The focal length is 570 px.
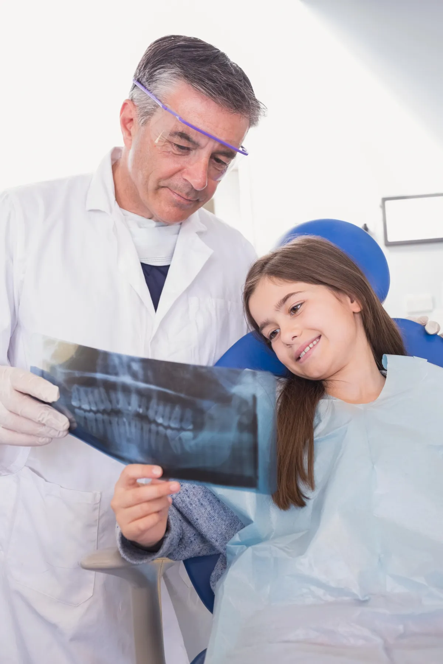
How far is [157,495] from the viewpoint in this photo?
829 mm

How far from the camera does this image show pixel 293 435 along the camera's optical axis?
1119 mm

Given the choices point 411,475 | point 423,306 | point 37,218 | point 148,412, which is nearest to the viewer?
point 148,412

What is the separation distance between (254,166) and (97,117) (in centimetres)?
87

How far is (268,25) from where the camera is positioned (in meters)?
2.82

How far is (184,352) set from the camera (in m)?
1.29

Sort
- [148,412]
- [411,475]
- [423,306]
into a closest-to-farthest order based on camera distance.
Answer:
[148,412]
[411,475]
[423,306]

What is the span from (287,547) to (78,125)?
2607 millimetres

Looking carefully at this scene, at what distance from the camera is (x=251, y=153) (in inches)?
116

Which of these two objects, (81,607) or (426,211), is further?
(426,211)

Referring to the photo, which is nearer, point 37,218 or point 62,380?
point 62,380

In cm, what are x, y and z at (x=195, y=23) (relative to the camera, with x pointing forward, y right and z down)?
(278, -13, -150)

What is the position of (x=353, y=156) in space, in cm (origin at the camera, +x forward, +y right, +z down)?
(279, 64, -86)

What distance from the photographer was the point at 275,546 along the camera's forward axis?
1.04 meters

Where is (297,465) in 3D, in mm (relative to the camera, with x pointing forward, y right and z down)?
(1088, 145, 254)

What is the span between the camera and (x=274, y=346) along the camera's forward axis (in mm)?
1188

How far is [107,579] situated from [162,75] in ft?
3.42

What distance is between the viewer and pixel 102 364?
2.94ft

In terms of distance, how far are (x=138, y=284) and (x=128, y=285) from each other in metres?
0.02

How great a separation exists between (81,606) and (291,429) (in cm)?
56

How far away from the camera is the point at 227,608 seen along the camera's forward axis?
982 millimetres

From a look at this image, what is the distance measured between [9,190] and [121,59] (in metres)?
1.97

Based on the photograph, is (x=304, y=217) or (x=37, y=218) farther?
(x=304, y=217)
